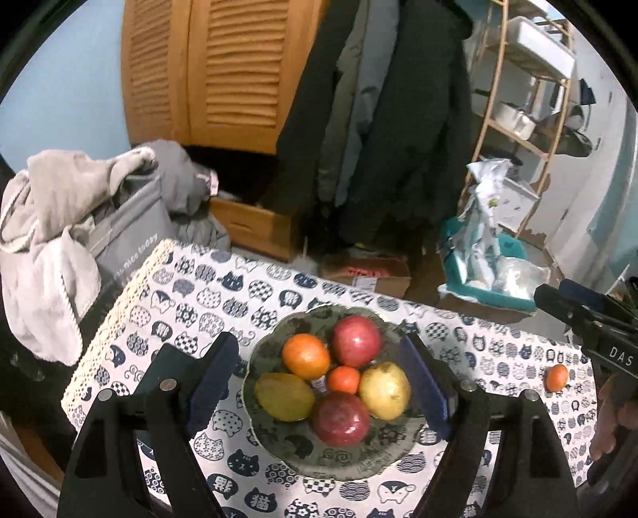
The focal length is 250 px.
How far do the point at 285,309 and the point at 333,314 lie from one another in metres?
0.078

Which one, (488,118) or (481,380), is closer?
(481,380)

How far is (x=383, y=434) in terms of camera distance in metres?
0.272

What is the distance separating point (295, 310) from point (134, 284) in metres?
0.299

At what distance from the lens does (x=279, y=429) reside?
0.271m

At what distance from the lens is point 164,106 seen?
0.563 metres

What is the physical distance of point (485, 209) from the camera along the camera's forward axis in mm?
452

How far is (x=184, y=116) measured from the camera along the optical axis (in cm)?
58.4

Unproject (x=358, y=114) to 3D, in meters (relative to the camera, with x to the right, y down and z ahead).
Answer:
(0.084, -0.314, 0.423)

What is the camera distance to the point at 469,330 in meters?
0.376

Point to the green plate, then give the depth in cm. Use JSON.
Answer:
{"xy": [275, 446], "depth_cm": 25.1}

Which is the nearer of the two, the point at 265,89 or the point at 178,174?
the point at 265,89

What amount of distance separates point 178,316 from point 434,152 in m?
0.636

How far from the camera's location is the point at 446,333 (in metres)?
0.364

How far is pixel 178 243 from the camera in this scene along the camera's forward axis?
430mm

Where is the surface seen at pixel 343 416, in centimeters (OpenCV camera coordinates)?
(3.0, 16.8, 24.1)

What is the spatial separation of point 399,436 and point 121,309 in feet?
1.574

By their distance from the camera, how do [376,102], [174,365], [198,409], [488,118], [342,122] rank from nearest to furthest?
1. [198,409]
2. [174,365]
3. [376,102]
4. [342,122]
5. [488,118]
